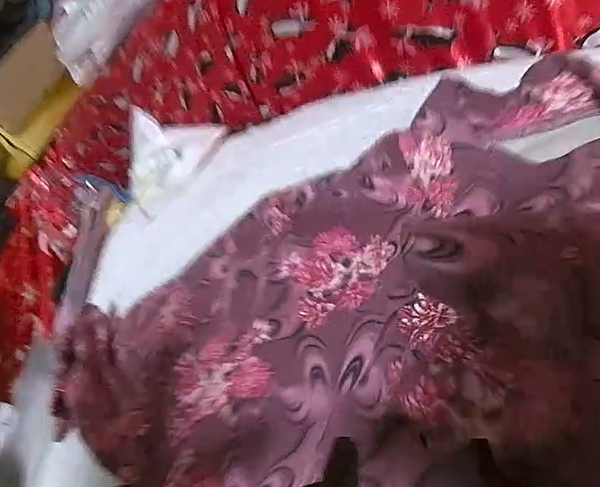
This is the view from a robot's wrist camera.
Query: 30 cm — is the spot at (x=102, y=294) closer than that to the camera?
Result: No.
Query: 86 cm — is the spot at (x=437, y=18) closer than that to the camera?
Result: Yes.
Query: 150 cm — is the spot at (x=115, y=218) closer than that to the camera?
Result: Yes.
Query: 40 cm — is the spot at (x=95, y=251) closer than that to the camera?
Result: No.
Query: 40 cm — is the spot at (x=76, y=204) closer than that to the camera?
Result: No.
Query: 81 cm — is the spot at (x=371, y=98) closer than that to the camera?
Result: Yes.
